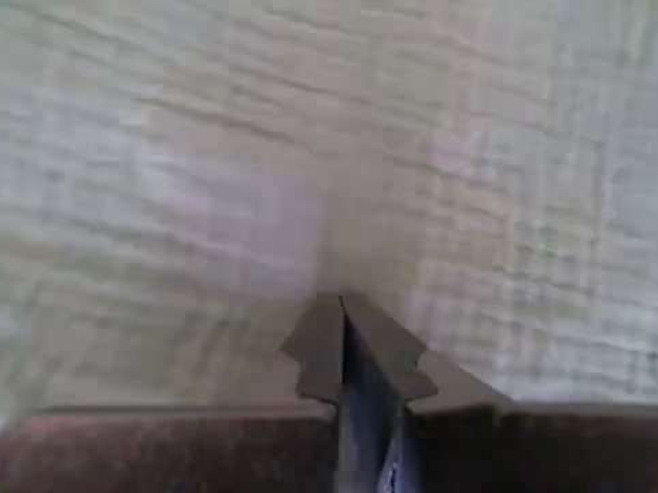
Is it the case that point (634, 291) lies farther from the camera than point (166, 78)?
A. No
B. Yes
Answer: B
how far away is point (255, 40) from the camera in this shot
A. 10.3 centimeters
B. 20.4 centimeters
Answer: A
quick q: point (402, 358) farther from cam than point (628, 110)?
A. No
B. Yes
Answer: A
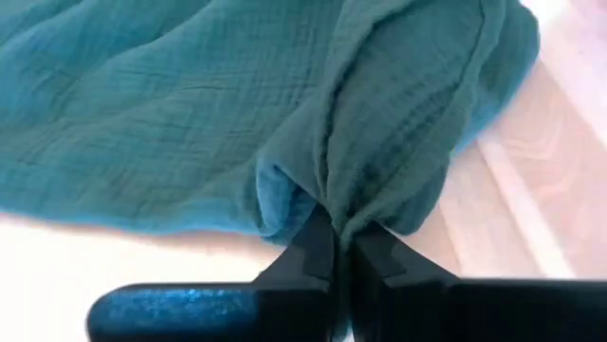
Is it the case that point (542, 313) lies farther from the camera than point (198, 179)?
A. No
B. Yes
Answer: A
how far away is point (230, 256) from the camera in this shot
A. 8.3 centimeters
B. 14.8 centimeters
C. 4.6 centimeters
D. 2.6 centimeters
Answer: B
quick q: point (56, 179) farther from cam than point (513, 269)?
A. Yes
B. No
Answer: A
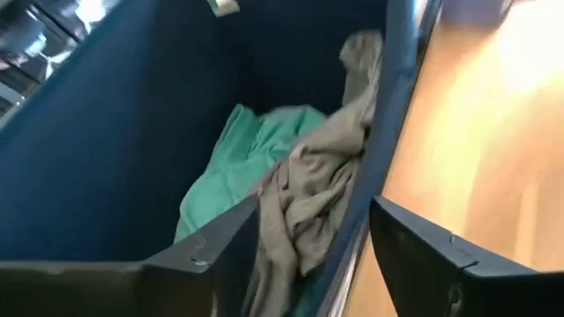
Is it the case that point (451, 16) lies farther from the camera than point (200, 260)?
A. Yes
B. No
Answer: A
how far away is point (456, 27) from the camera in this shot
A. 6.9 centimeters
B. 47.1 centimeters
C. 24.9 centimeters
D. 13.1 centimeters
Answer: B
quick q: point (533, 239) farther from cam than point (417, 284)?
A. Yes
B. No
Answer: A
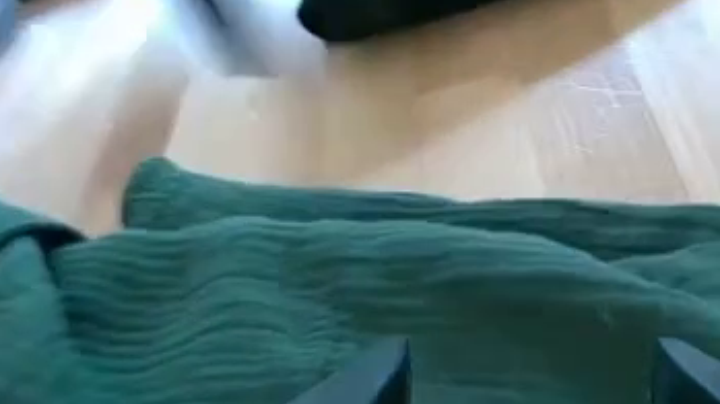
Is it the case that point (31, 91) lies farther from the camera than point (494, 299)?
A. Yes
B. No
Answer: A
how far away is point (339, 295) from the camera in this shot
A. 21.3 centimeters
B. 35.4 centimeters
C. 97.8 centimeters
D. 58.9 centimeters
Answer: A
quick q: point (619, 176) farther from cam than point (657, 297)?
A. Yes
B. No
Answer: A
